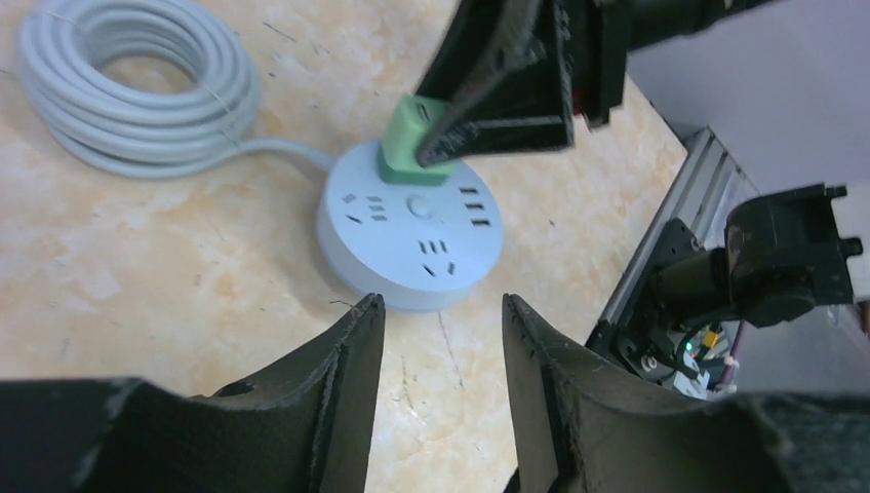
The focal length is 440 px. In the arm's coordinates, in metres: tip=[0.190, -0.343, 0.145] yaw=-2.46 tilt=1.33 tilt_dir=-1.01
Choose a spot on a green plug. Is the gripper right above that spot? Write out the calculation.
Green plug: at (418, 113)
Going straight down, the gripper lands at: (334, 365)
Error right in the picture: about 0.004 m
Error up in the picture: about 0.113 m
Picture right, in the arm's axes = (cos(yaw), sin(yaw)) = (cos(-2.46), sin(-2.46)) = (-0.777, -0.630)
Picture up, in the arm's axes = (-sin(yaw), cos(yaw)) = (0.630, -0.777)
Move = error right * picture right + error up * picture up = 0.004 * (-0.777, -0.630) + 0.113 * (0.630, -0.777) = (0.068, -0.090) m
Target = tip + move = (0.190, -0.343) + (0.068, -0.090) = (0.258, -0.433) m
Length of the move = sqrt(0.068^2 + (-0.090)^2) = 0.113 m
Lined up (within 0.02 m)? 0.113 >= 0.02, so no
